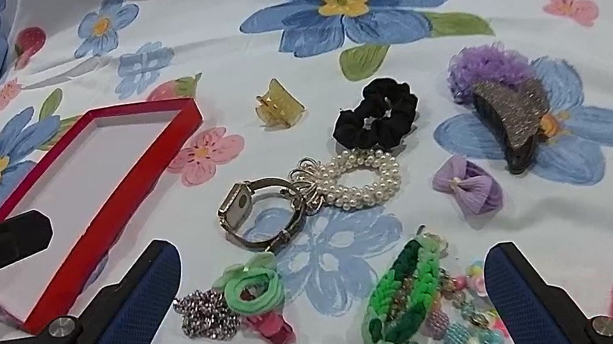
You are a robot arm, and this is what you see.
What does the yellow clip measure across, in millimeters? ~39 mm
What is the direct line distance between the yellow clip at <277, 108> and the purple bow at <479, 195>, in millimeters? ~201 mm
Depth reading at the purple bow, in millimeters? ~236 mm
